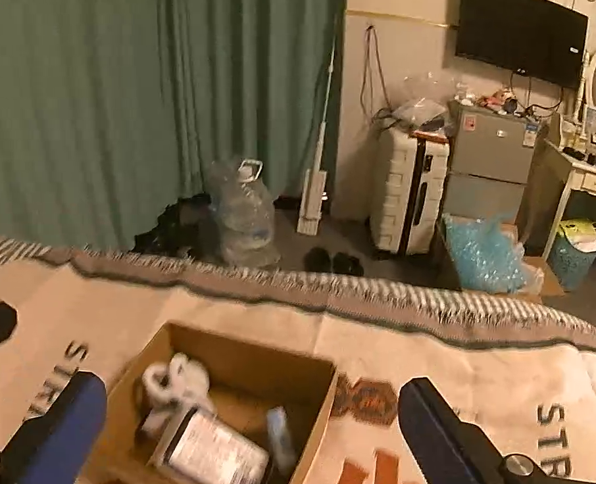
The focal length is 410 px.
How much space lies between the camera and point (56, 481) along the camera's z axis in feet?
0.23

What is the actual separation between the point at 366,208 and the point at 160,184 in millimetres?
1150

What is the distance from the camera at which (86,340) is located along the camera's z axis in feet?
1.83

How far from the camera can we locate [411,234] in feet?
6.17

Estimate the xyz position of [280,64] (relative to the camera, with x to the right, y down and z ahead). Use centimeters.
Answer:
(-7.4, -94.6, 201.3)

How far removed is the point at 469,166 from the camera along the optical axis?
168.6 cm

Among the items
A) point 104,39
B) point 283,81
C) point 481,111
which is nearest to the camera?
point 104,39

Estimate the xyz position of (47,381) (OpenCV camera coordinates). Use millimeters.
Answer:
(-366, 204, 488)

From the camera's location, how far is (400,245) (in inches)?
75.86

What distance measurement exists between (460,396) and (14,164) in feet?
4.37

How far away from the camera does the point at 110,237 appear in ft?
5.52

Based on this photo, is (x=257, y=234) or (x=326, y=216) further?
(x=326, y=216)

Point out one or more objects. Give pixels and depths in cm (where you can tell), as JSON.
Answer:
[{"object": "white plush toy", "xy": [175, 381], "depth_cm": 41.2}, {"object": "suitcase", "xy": [405, 192], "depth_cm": 177.9}, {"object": "flat wrapped pack", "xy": [214, 452], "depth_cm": 36.0}, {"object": "light blue tissue pack", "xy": [280, 432], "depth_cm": 41.0}, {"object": "cream blanket", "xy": [495, 400], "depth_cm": 49.8}, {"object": "water jug", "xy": [245, 213]}]

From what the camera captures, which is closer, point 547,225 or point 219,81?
point 547,225

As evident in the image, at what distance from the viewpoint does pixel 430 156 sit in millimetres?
1674

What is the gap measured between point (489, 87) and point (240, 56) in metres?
1.32

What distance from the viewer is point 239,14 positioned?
1887mm

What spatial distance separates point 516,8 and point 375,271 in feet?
5.03
